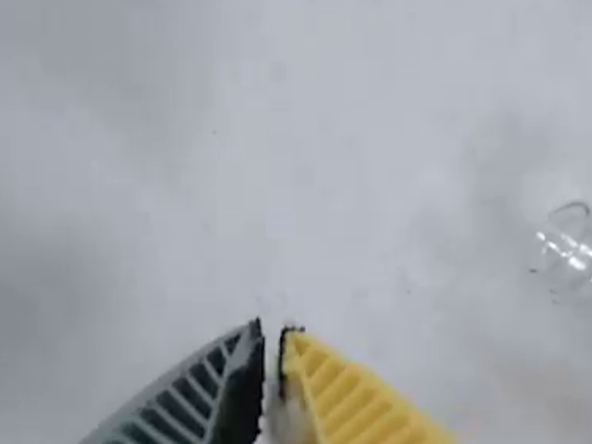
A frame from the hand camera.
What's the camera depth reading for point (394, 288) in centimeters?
The camera is 17.0 centimetres from point (394, 288).
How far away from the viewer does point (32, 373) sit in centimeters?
That's 17.9 centimetres.
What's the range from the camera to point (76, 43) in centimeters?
Roughly 15.0 centimetres.
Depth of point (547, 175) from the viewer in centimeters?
The camera is 15.9 centimetres from point (547, 175).
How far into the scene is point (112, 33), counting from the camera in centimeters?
Looks like 14.9 centimetres.
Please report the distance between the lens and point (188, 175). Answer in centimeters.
Somewhere near 16.0 centimetres.
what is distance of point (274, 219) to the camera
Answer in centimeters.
Estimated at 16.4 centimetres.
